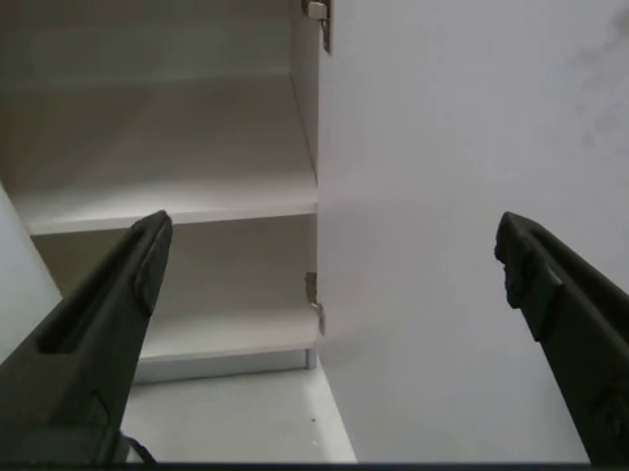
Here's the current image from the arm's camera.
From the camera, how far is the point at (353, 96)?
~35.8 cm.
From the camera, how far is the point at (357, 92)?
~35.0 cm.
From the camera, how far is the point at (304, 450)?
~68.7 cm.
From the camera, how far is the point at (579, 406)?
~8.9 cm.
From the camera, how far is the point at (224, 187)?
~56.0 cm.
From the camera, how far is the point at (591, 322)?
~8.5 cm.
